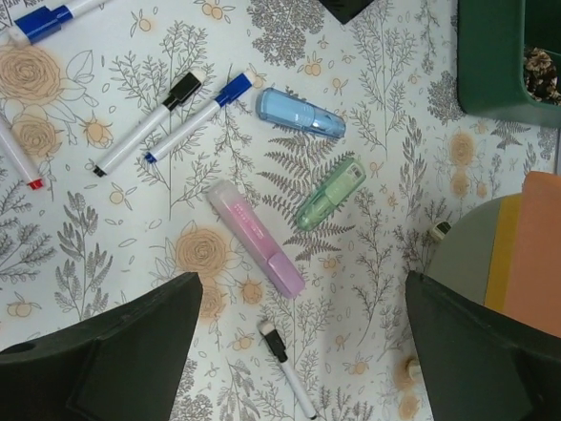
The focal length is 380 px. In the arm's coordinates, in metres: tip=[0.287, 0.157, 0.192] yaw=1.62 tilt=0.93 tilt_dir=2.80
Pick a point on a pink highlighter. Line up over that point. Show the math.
Pink highlighter: at (257, 240)
Where the gripper would land: (204, 249)
Error right in the picture ≈ 0.040 m
Error up in the picture ≈ 0.007 m
Picture right, in the arm's axes = (cos(yaw), sin(yaw)) = (cos(1.62), sin(1.62)) = (-0.049, 0.999)
Picture up, in the arm's axes = (-sin(yaw), cos(yaw)) = (-0.999, -0.049)
Move = error right · picture right + error up · picture up = 0.040 · (-0.049, 0.999) + 0.007 · (-0.999, -0.049) = (-0.009, 0.040) m
Target = tip + move = (0.287, 0.157) + (-0.009, 0.040) = (0.278, 0.197) m
Length of the move = √((-0.009)² + 0.040²) = 0.041 m
Lined up before the move (within 0.02 m)? 0.041 ≥ 0.02, so no
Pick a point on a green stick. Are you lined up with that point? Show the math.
Green stick: at (330, 195)
Where the gripper would land: (204, 249)
Error right in the picture ≈ 0.111 m
Error up in the picture ≈ 0.048 m
Picture right, in the arm's axes = (cos(yaw), sin(yaw)) = (cos(1.62), sin(1.62)) = (-0.049, 0.999)
Picture up, in the arm's axes = (-sin(yaw), cos(yaw)) = (-0.999, -0.049)
Move = error right · picture right + error up · picture up = 0.111 · (-0.049, 0.999) + 0.048 · (-0.999, -0.049) = (-0.053, 0.109) m
Target = tip + move = (0.287, 0.157) + (-0.053, 0.109) = (0.234, 0.266) m
Length of the move = √((-0.053)² + 0.109²) = 0.121 m
Lined up (within 0.02 m)? 0.121 ≥ 0.02, so no
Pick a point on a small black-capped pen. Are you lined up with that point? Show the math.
Small black-capped pen: at (285, 369)
Where the gripper would land: (204, 249)
Error right in the picture ≈ 0.071 m
Error up in the picture ≈ -0.112 m
Picture right, in the arm's axes = (cos(yaw), sin(yaw)) = (cos(1.62), sin(1.62)) = (-0.049, 0.999)
Picture up, in the arm's axes = (-sin(yaw), cos(yaw)) = (-0.999, -0.049)
Move = error right · picture right + error up · picture up = 0.071 · (-0.049, 0.999) + (-0.112) · (-0.999, -0.049) = (0.108, 0.076) m
Target = tip + move = (0.287, 0.157) + (0.108, 0.076) = (0.395, 0.233) m
Length of the move = √(0.108² + 0.076²) = 0.132 m
Lined up (within 0.02 m)? 0.132 ≥ 0.02, so no
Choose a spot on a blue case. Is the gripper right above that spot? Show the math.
Blue case: at (301, 113)
Where the gripper would land: (204, 249)
Error right in the picture ≈ 0.080 m
Error up in the picture ≈ 0.117 m
Picture right, in the arm's axes = (cos(yaw), sin(yaw)) = (cos(1.62), sin(1.62)) = (-0.049, 0.999)
Picture up, in the arm's axes = (-sin(yaw), cos(yaw)) = (-0.999, -0.049)
Move = error right · picture right + error up · picture up = 0.080 · (-0.049, 0.999) + 0.117 · (-0.999, -0.049) = (-0.121, 0.074) m
Target = tip + move = (0.287, 0.157) + (-0.121, 0.074) = (0.166, 0.231) m
Length of the move = √((-0.121)² + 0.074²) = 0.142 m
Lined up (within 0.02 m)? 0.142 ≥ 0.02, so no
